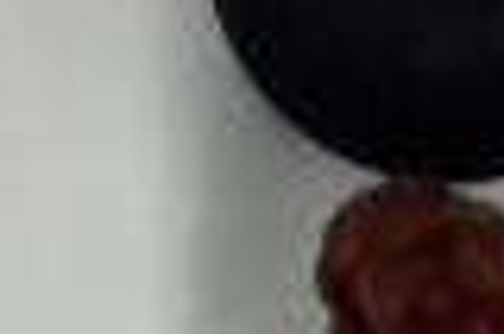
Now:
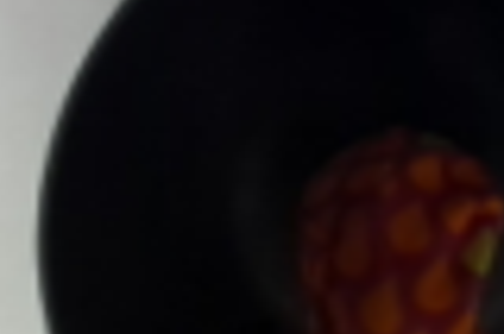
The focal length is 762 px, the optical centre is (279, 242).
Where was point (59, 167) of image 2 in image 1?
out of view
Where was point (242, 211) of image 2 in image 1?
out of view
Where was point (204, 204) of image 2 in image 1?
out of view
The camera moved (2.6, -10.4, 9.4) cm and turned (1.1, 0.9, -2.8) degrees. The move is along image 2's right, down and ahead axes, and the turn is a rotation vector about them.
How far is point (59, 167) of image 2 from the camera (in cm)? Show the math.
In image 1: out of view, so can't triangulate
Estimated depth ≈ 16.3 cm
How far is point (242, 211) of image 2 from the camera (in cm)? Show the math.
In image 1: out of view, so can't triangulate
Estimated depth ≈ 22.7 cm
